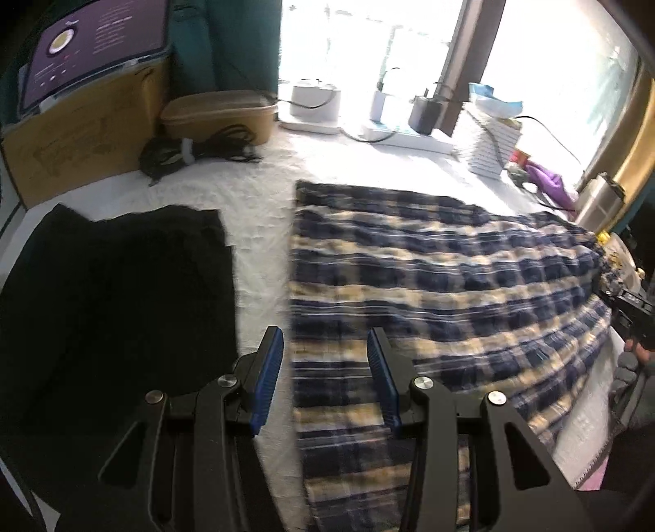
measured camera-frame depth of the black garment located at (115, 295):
0.131 metres
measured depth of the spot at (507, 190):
0.356 metres
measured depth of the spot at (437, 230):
0.228 metres
